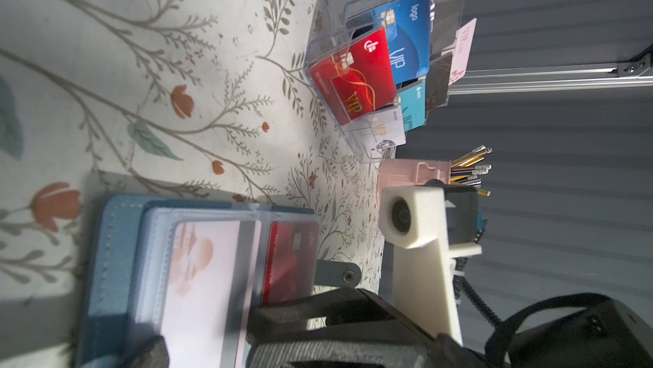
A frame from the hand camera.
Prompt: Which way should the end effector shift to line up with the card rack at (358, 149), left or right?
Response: I'd say right.

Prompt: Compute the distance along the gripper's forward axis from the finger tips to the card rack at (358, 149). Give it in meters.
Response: 0.266 m or so.

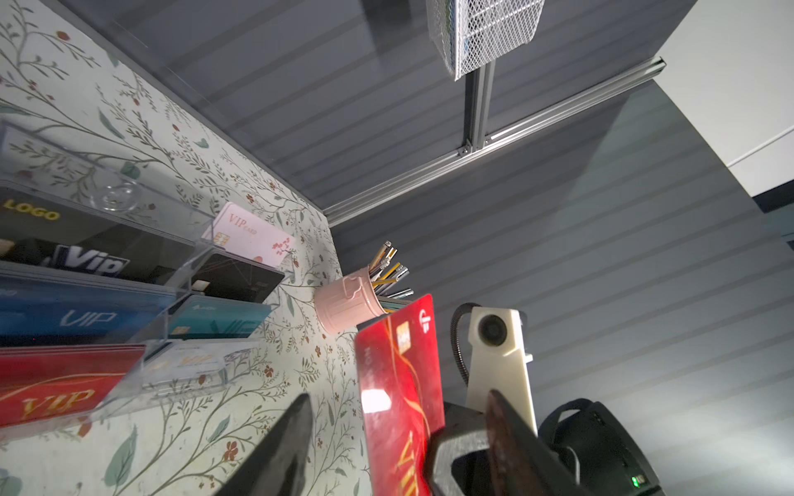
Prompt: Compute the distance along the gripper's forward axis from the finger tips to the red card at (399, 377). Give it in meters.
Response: 0.016 m or so.

